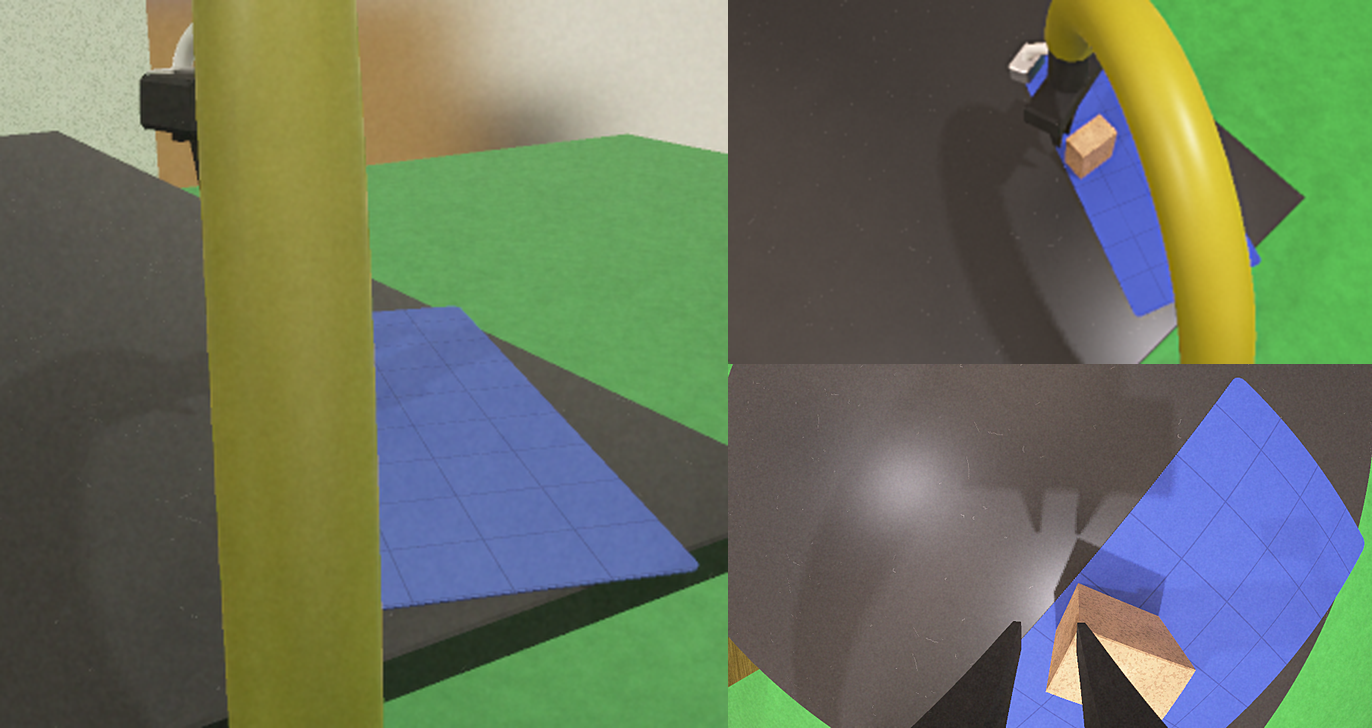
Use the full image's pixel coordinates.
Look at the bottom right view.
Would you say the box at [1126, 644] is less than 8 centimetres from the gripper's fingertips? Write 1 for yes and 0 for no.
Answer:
1
